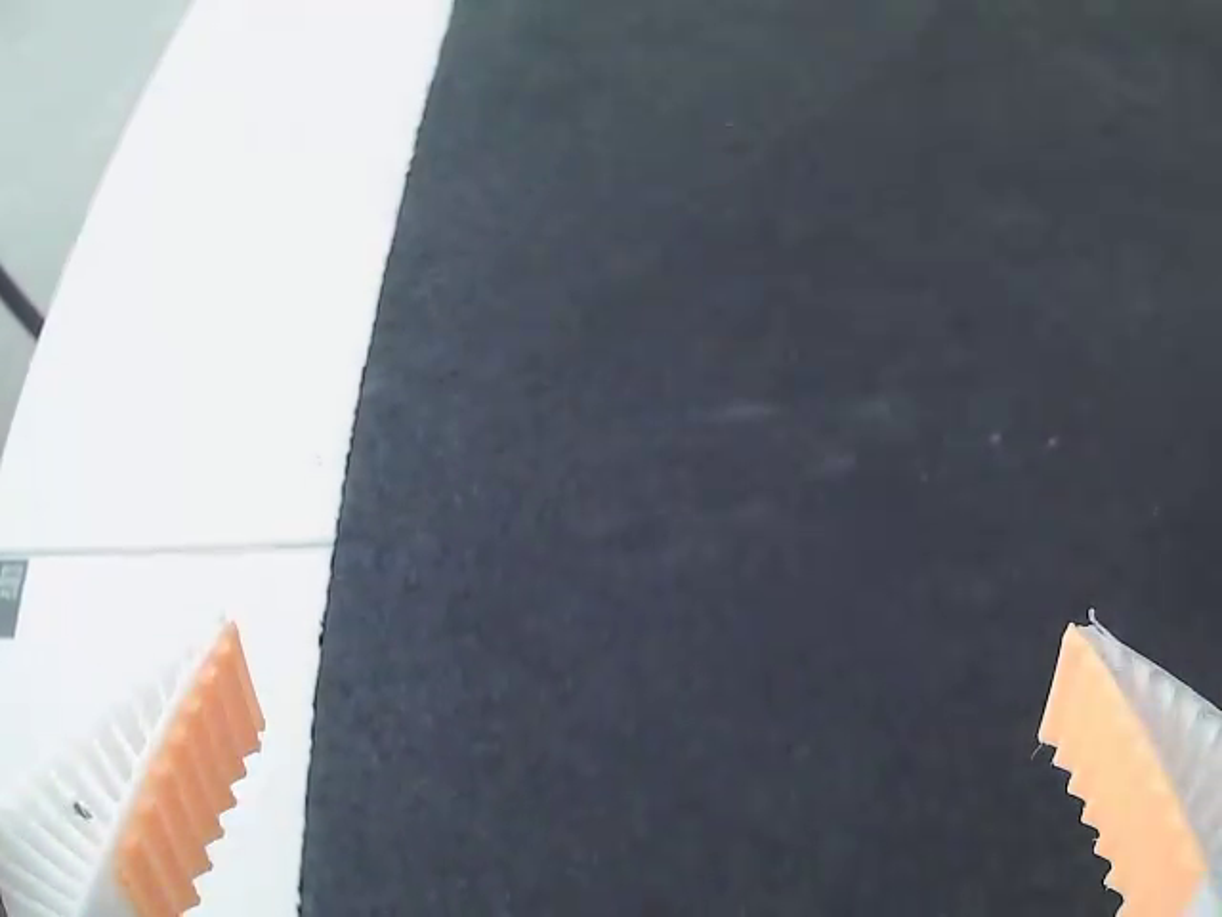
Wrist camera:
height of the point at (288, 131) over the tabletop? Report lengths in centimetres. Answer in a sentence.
It's 0.0 centimeters up.

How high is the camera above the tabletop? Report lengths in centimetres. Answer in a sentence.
The camera is at 39.5 centimeters.

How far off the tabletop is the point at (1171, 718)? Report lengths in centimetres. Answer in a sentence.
Its height is 28.7 centimeters.

